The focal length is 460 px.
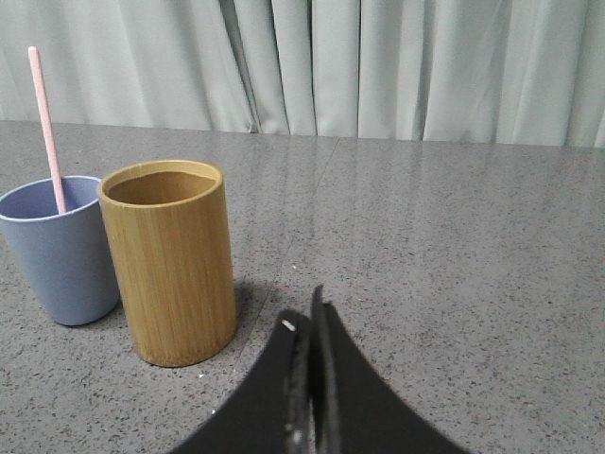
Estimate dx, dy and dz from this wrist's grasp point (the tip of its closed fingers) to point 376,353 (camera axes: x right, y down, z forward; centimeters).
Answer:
(5.4, 6.9, 22.7)

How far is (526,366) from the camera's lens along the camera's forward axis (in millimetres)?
330

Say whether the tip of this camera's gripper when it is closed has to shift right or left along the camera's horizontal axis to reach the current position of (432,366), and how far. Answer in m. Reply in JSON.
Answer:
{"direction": "right", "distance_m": 0.091}

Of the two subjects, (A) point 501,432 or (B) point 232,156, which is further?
(B) point 232,156

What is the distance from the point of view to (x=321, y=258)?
0.459m

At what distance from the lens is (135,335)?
0.336 m

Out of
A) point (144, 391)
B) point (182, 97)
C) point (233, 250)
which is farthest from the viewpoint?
point (182, 97)

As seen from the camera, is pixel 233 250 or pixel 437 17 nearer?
pixel 233 250

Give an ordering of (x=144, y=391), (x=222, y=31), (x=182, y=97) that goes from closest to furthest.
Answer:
(x=144, y=391), (x=222, y=31), (x=182, y=97)

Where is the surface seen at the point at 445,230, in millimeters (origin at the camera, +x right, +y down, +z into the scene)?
(157, 15, 502)

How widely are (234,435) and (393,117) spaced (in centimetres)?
75.4

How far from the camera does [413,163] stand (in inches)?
26.71

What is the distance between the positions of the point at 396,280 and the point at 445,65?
0.424 meters

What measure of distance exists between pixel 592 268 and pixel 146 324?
39.4 cm

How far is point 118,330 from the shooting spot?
1.225 ft

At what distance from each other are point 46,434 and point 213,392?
4.04 inches

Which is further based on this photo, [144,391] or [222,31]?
[222,31]

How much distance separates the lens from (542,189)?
589mm

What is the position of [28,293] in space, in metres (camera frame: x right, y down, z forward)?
(-0.242, 0.069, 0.421)

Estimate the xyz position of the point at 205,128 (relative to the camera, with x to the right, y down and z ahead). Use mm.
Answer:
(-171, -160, 849)

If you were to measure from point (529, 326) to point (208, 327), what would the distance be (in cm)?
24.6

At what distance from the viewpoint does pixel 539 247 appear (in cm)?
46.9

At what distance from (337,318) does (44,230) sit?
289 millimetres

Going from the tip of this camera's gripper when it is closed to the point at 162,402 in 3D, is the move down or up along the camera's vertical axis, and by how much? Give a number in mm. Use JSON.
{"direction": "down", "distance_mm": 91}

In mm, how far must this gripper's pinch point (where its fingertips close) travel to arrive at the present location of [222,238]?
212

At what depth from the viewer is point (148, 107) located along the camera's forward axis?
33.64 inches

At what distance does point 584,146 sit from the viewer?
2.380 ft
